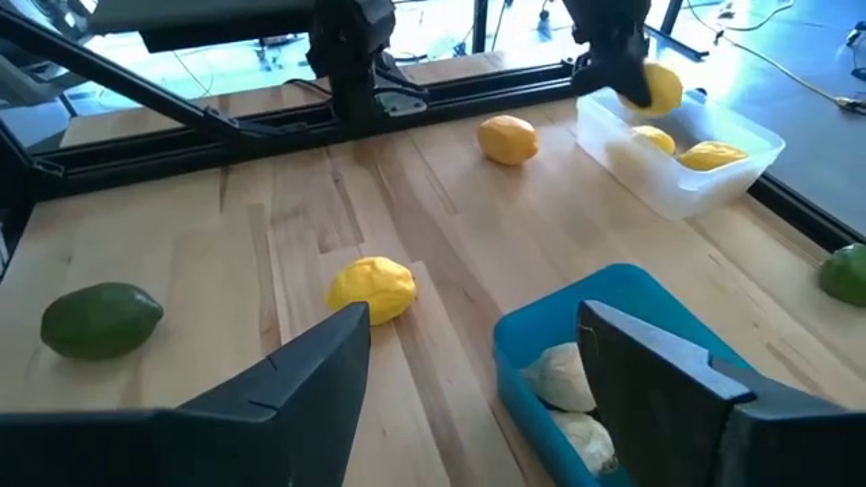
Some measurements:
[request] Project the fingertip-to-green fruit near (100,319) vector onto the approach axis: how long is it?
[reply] ~0.174 m
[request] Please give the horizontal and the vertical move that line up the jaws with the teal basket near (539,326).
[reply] right: 0.056 m / down: 0.104 m
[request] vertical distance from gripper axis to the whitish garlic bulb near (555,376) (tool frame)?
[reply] down: 0.118 m
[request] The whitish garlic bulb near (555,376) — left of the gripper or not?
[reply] no
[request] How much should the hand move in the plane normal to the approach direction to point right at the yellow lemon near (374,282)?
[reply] left: 0.062 m / down: 0.087 m
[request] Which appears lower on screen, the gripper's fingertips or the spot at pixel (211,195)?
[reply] the gripper's fingertips
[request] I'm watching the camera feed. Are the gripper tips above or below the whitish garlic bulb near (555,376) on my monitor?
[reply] above
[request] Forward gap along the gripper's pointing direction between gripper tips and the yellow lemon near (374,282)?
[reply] ~0.203 m
